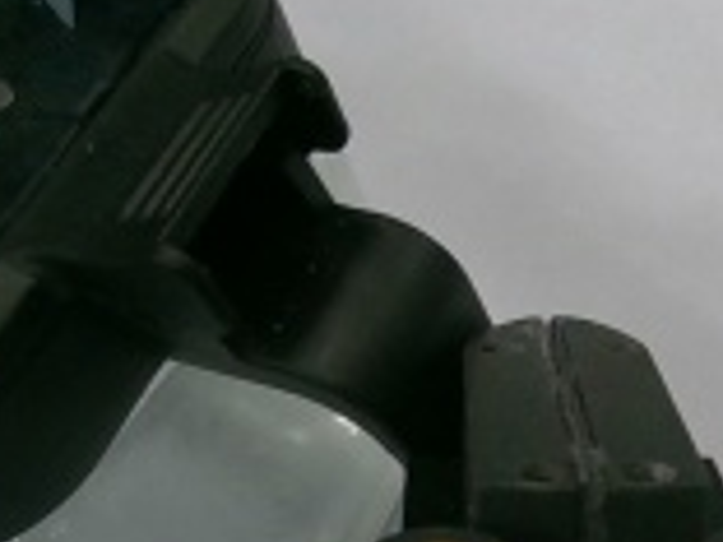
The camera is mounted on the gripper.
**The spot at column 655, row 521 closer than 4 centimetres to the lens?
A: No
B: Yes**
A

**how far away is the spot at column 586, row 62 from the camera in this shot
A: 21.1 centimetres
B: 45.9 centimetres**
A

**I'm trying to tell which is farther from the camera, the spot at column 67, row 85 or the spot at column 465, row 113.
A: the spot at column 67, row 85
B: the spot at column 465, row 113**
B

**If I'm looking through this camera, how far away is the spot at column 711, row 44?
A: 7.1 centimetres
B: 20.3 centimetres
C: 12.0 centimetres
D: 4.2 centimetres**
B

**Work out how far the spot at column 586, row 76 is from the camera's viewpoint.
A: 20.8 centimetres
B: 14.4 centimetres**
A

